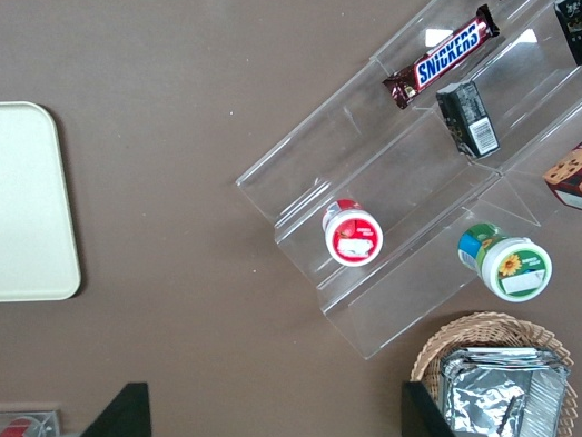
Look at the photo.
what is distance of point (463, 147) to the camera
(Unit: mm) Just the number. 453
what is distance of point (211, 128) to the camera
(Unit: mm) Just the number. 562
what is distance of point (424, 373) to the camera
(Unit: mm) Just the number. 619
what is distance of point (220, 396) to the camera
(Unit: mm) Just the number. 650
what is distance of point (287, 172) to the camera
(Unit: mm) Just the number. 573
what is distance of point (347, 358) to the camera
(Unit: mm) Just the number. 635
